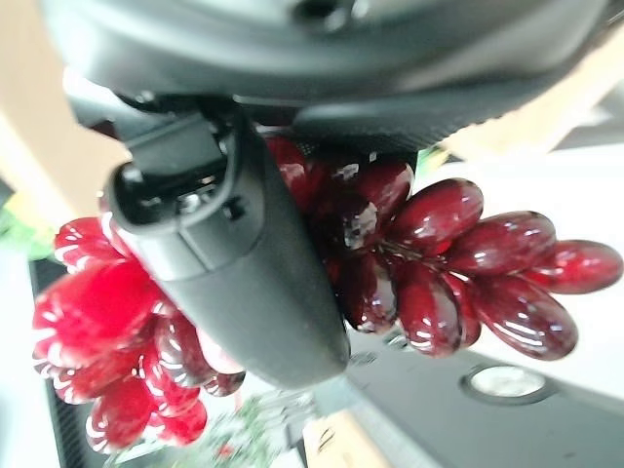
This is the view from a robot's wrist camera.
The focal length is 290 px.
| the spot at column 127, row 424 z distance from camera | 10.0 centimeters. |
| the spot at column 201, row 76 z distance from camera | 4.6 centimeters. |
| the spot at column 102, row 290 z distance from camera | 8.4 centimeters. |
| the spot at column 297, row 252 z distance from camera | 6.7 centimeters. |
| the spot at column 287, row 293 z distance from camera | 6.4 centimeters. |
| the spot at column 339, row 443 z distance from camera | 80.7 centimeters. |
